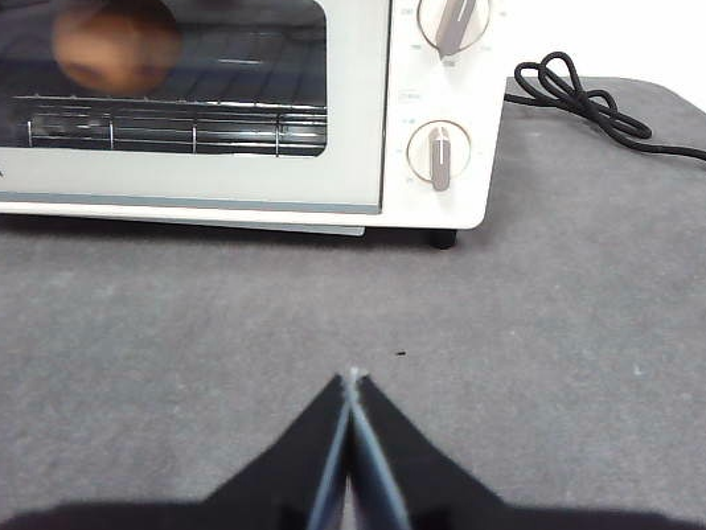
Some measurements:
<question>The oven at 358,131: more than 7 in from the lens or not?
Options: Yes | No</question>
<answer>Yes</answer>
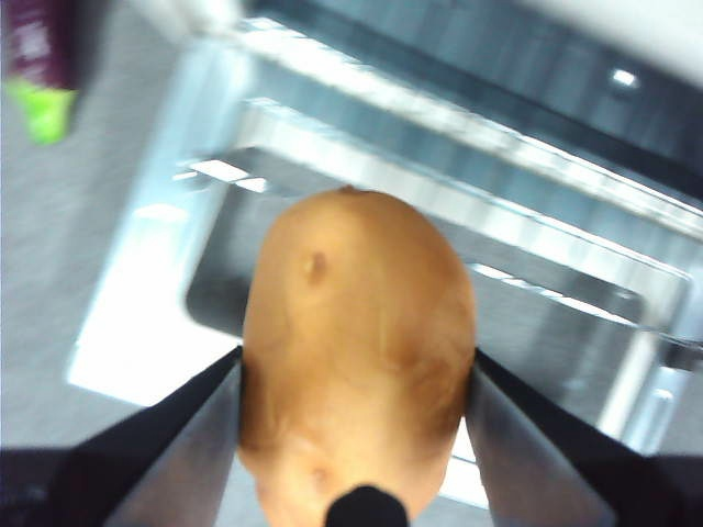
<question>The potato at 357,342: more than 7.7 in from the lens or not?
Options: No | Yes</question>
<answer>No</answer>
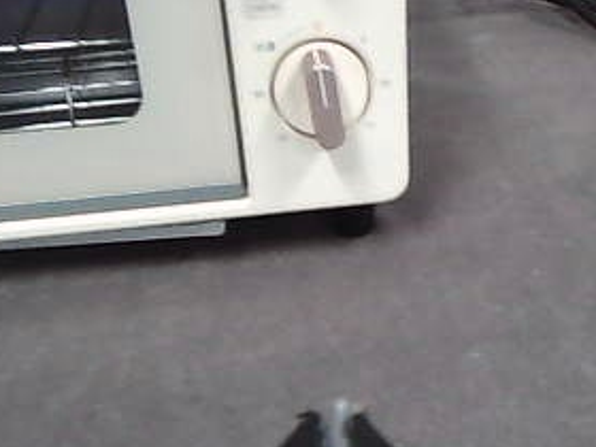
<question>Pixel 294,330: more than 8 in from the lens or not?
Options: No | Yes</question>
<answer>Yes</answer>
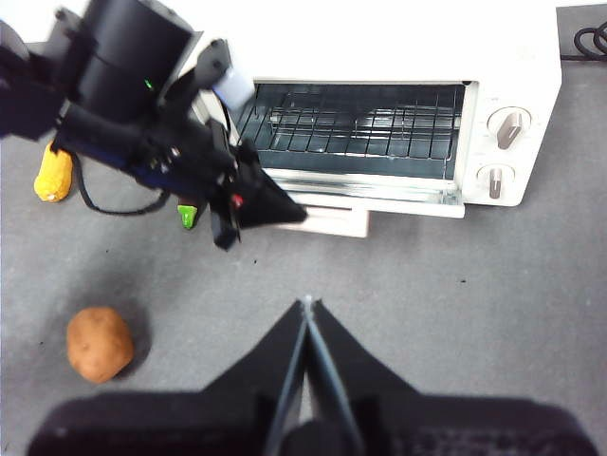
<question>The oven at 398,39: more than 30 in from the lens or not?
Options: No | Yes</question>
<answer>No</answer>
